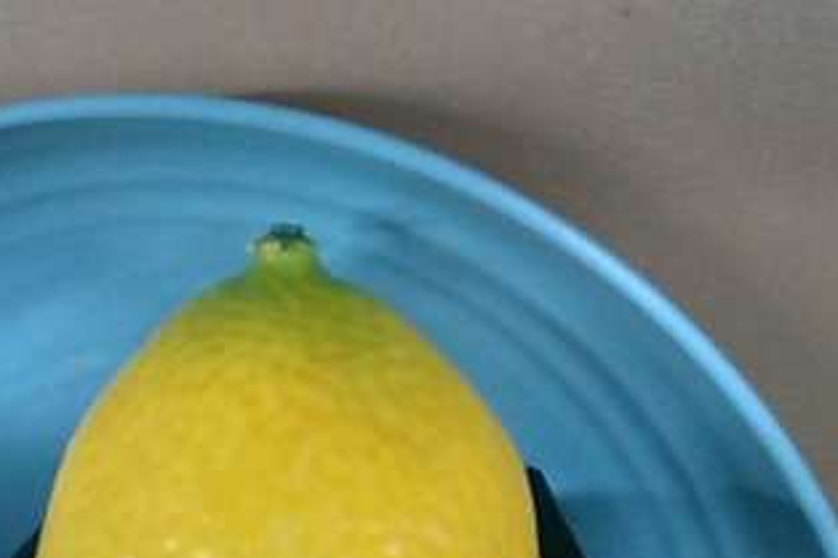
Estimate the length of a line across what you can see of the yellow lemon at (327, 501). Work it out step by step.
Actual span ≈ 5.3 cm
Opposite edges: (49, 501), (532, 501)
Span in pixels = 532 − 49 = 483 px
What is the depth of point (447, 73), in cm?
15.1
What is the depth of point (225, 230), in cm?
14.3
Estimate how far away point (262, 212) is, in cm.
14.1
